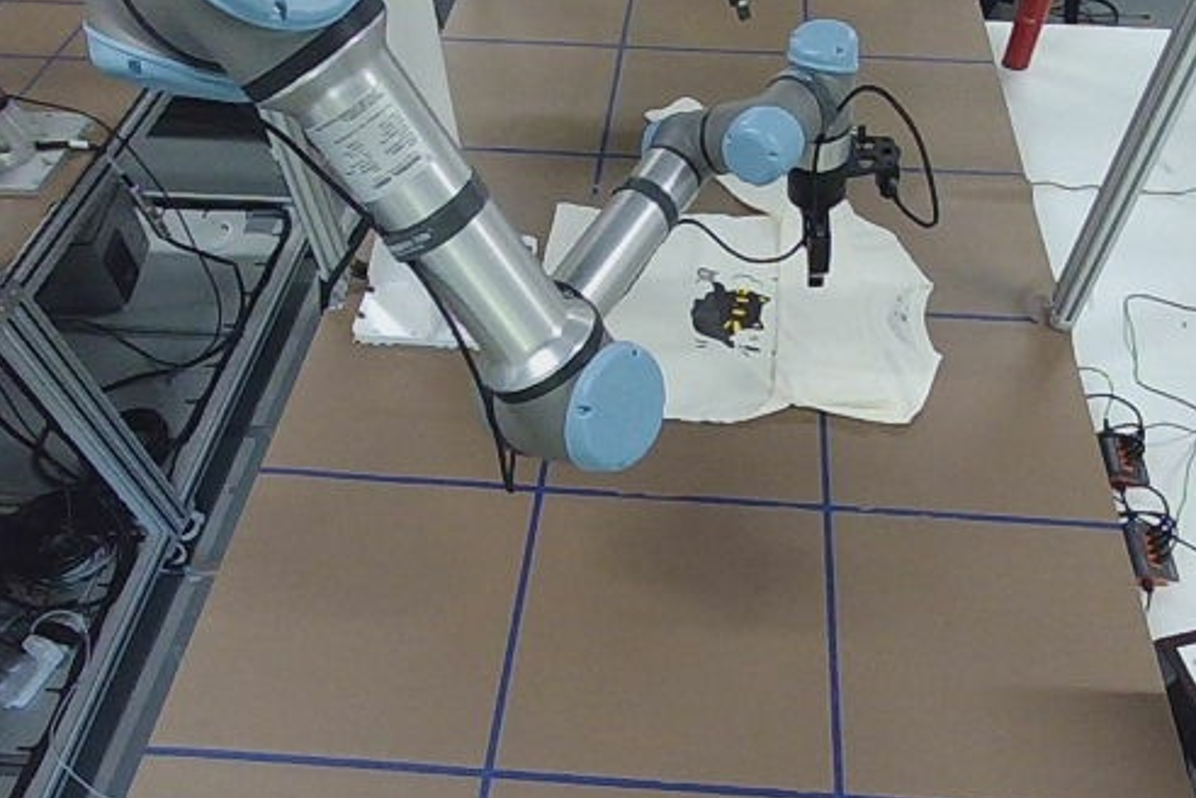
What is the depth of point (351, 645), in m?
1.117
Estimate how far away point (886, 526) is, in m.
1.223
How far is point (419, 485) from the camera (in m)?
1.259
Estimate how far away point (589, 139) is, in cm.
174.1
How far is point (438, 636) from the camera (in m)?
1.121
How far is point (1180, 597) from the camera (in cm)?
127.7
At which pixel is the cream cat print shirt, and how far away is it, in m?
(732, 319), 1.452 m
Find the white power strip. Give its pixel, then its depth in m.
(23, 684), 1.846 m
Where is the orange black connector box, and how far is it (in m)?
(1126, 461), 1.377 m
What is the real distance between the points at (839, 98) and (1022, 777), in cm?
77.7
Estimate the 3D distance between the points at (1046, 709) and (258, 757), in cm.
92.3
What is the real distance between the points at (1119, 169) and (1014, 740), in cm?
77.8
